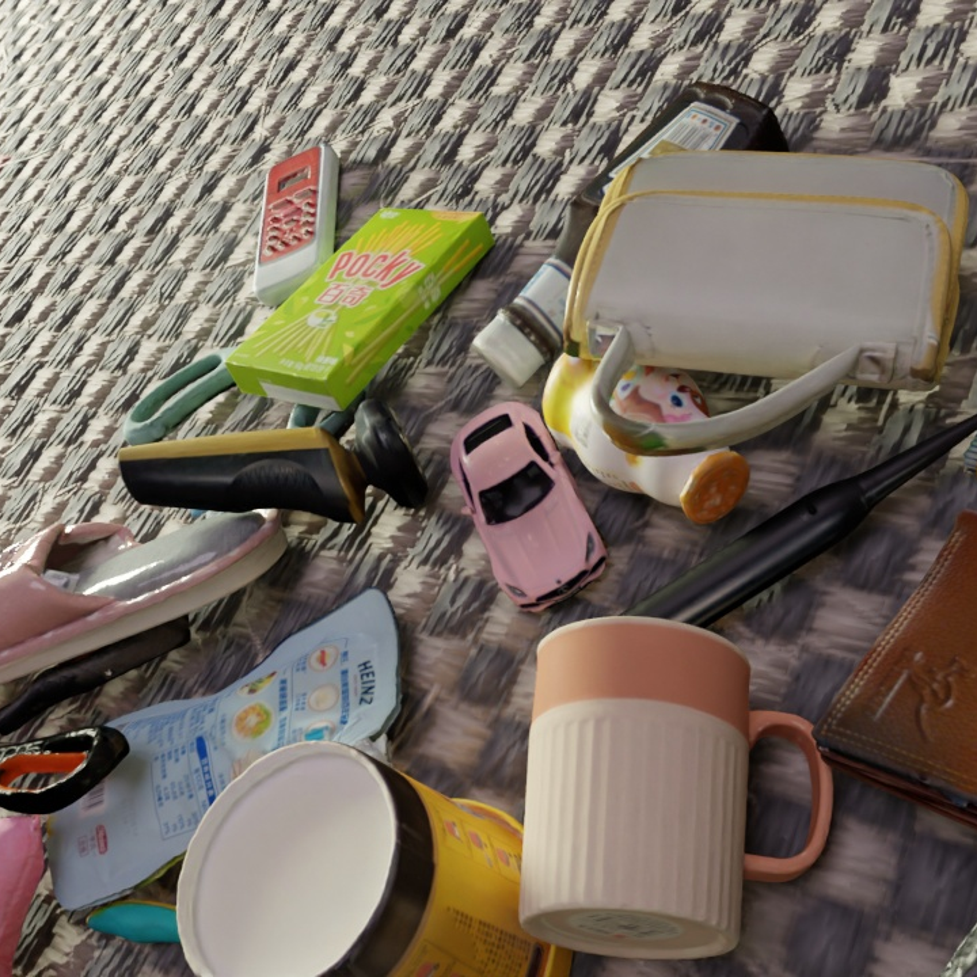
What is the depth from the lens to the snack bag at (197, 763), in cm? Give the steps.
Opposite edges: (48, 849), (398, 642)
Real size parallel to the image plane ≈ 19.4 cm
Size in the image = √((398 − 48)² + (849 − 642)²) = 407 px
Focal length ≈ 1250 px
Distance = focal length × real size / size in the image = 1250 × 19.4 / 407 = 59.6 cm
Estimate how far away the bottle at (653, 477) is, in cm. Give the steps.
Opposite edges: (543, 386), (749, 474)
Real size parallel to the image plane ≈ 10.3 cm
Size in the image = √((749 − 543)² + (474 − 386)²) = 224 px
Distance = focal length × real size / size in the image = 1250 × 10.3 / 224 = 57.5 cm
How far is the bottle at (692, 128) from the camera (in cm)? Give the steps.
Opposite edges: (476, 351), (758, 99)
Real size parallel to the image plane ≈ 20.3 cm
Size in the image = √((758 − 476)² + (351 − 99)²) = 378 px
Distance = focal length × real size / size in the image = 1250 × 20.3 / 378 = 67.1 cm
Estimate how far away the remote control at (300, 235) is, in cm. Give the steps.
Opposite edges: (303, 150), (282, 303)
Real size parallel to the image plane ≈ 10.4 cm
Size in the image = √((303 − 282)² + (303 − 150)²) = 154 px
Distance = focal length × real size / size in the image = 1250 × 10.4 / 154 = 84.4 cm
